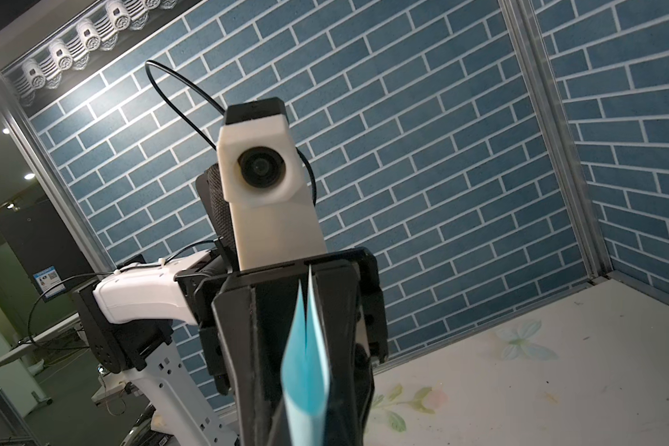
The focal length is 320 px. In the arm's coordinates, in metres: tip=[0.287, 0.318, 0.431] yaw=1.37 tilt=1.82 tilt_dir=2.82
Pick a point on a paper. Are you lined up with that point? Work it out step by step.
Paper: at (309, 410)
Spot straight below the gripper: (301, 392)
Error right in the image: about 0.003 m
Error up in the image: about -0.012 m
Image right, in the arm's axes = (cos(yaw), sin(yaw)) = (cos(1.37), sin(1.37)) = (0.199, 0.980)
Image up, in the arm's axes = (-sin(yaw), cos(yaw)) = (-0.980, 0.199)
Move = error right * image right + error up * image up = 0.003 * (0.199, 0.980) + (-0.012) * (-0.980, 0.199) = (0.012, 0.001) m
Target = tip + move = (0.287, 0.318) + (0.012, 0.001) = (0.299, 0.319) m
Distance to move = sqrt(0.012^2 + 0.001^2) = 0.012 m
Lined up (within 0.02 m)? 0.012 < 0.02, so yes
